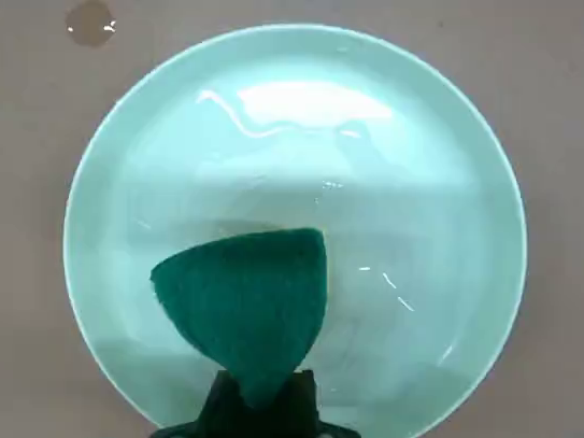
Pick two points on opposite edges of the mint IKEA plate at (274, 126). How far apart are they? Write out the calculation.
Actual size ~ 18.0 cm
Opposite edges: (67, 207), (525, 255)
Size in the image = sqrt((525 - 67)**2 + (255 - 207)**2) = 461 px
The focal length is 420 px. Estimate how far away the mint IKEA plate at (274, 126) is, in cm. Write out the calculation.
Distance from the camera = focal length * actual size / size in the image = 420 * 18.0 / 461 = 16.4 cm
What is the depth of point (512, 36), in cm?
15.7
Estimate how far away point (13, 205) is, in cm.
18.0
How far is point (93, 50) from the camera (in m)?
0.163
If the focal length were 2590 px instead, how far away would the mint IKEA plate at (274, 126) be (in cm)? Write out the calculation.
Distance from the camera = focal length * actual size / size in the image = 2590 * 18.0 / 461 = 101.1 cm
